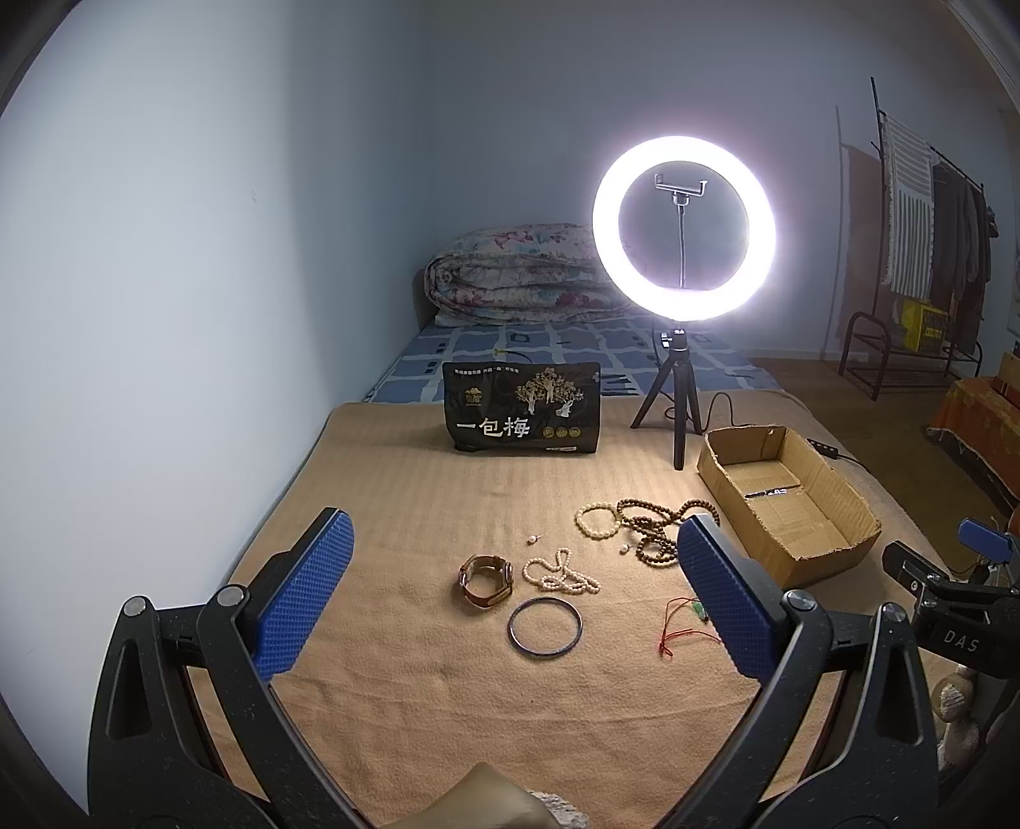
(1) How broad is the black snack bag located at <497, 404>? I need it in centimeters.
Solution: 13 centimeters
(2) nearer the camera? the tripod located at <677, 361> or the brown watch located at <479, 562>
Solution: the brown watch
